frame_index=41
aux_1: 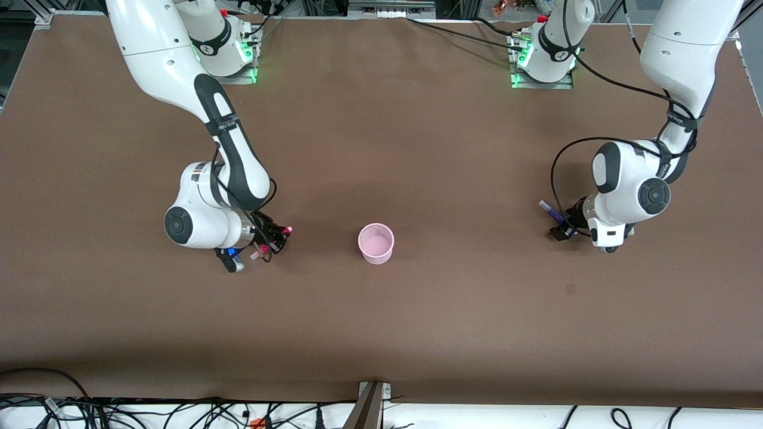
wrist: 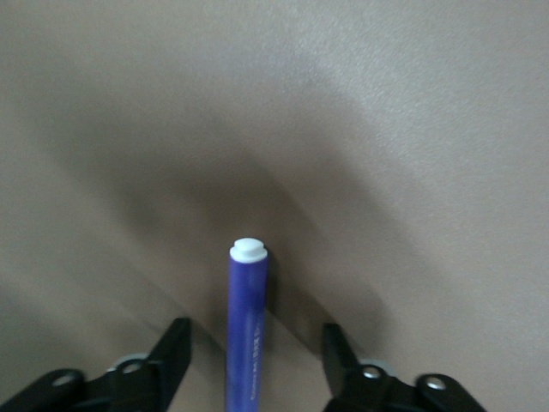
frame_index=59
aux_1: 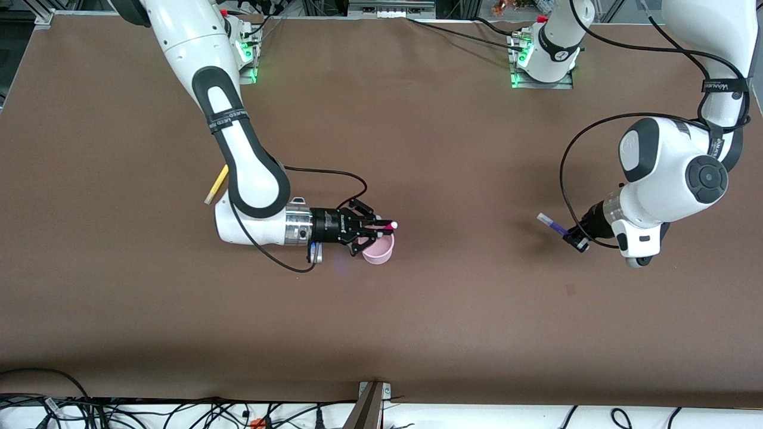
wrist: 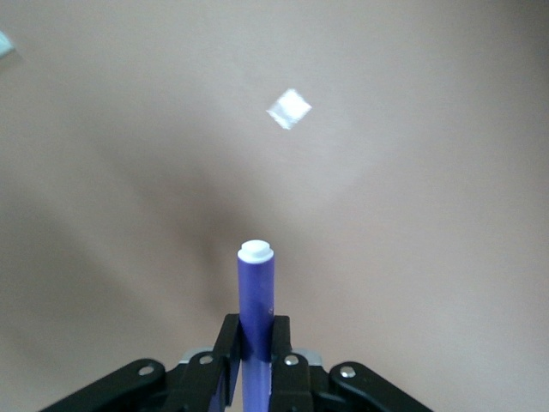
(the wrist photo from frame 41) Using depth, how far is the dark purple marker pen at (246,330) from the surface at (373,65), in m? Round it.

0.11

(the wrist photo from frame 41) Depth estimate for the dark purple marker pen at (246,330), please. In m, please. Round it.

0.13

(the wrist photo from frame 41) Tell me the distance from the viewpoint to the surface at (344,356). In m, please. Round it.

0.12

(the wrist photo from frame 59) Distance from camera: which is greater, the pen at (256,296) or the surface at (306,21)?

surface at (306,21)

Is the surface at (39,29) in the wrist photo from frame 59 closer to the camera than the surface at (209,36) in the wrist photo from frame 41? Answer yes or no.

no

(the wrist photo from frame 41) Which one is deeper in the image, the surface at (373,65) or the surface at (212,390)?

surface at (212,390)

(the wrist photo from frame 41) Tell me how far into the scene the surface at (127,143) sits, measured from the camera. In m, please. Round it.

0.13

